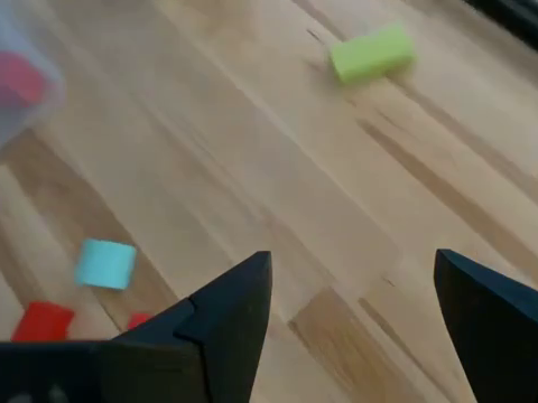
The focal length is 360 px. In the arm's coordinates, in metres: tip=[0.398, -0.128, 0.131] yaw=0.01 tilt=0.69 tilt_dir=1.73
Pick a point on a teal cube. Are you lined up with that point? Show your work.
Teal cube: at (105, 265)
Going straight down, the gripper lands at: (364, 296)
Gap right in the picture: about -0.172 m
Gap up in the picture: about 0.019 m
Picture right, in the arm's axes = (cos(yaw), sin(yaw)) = (cos(0.01), sin(0.01)) = (1.000, 0.010)
Picture up, in the arm's axes = (-sin(yaw), cos(yaw)) = (-0.010, 1.000)
Move = gap right * picture right + gap up * picture up = -0.172 * (1.000, 0.010) + 0.019 * (-0.010, 1.000) = (-0.172, 0.017) m
Target = tip + move = (0.398, -0.128) + (-0.172, 0.017) = (0.226, -0.111) m
Distance to move = sqrt((-0.172)^2 + 0.017^2) = 0.173 m
Lined up (within 0.02 m)? 0.173 >= 0.02, so no
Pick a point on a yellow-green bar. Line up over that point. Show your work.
Yellow-green bar: at (371, 53)
Going straight down, the gripper lands at: (364, 296)
Gap right in the picture: about 0.011 m
Gap up in the picture: about 0.177 m
Picture right, in the arm's axes = (cos(yaw), sin(yaw)) = (cos(0.01), sin(0.01)) = (1.000, 0.010)
Picture up, in the arm's axes = (-sin(yaw), cos(yaw)) = (-0.010, 1.000)
Move = gap right * picture right + gap up * picture up = 0.011 * (1.000, 0.010) + 0.177 * (-0.010, 1.000) = (0.009, 0.177) m
Target = tip + move = (0.398, -0.128) + (0.009, 0.177) = (0.407, 0.049) m
Distance to move = sqrt(0.009^2 + 0.177^2) = 0.177 m
Lined up already (within 0.02 m)? 0.177 >= 0.02, so no
